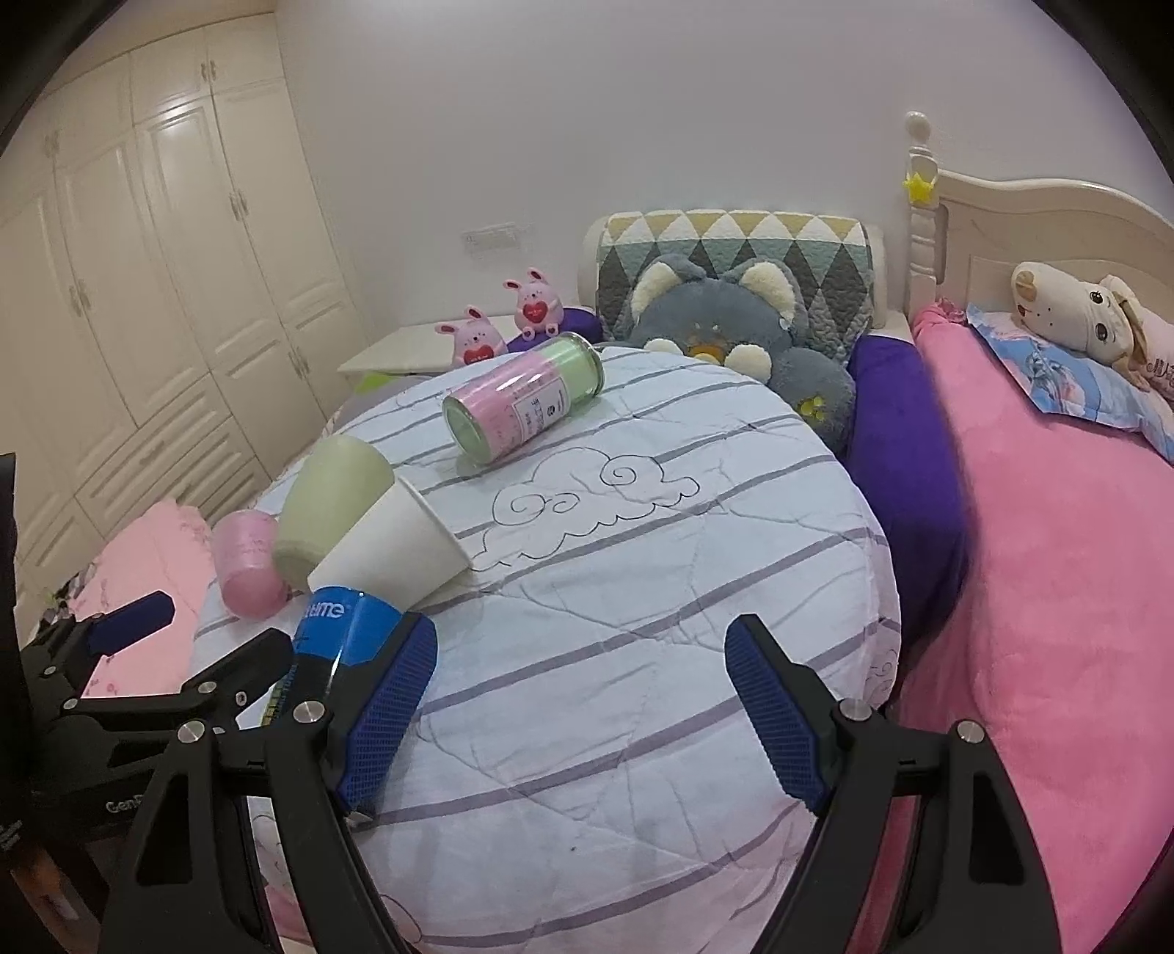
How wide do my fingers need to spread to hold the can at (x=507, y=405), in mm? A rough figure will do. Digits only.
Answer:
66
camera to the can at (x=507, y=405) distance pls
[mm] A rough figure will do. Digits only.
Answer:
344
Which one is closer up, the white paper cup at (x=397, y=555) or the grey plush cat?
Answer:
white paper cup
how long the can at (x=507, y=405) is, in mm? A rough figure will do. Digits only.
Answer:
145
